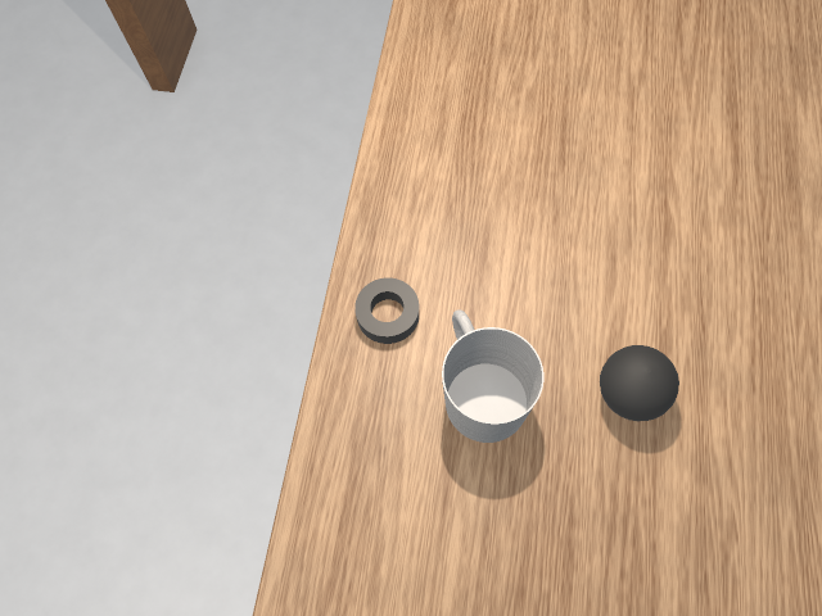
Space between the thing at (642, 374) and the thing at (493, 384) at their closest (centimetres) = 5.9
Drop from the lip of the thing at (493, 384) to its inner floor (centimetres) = 7.8
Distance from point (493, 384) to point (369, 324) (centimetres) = 12.9
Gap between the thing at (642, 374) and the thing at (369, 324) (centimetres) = 17.5
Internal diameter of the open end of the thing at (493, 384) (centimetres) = 8.1
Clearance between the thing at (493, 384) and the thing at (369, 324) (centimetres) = 3.9
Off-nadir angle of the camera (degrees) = 24
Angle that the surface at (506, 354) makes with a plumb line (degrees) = 3
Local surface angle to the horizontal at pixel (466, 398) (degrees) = 0
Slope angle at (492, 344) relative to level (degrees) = 87
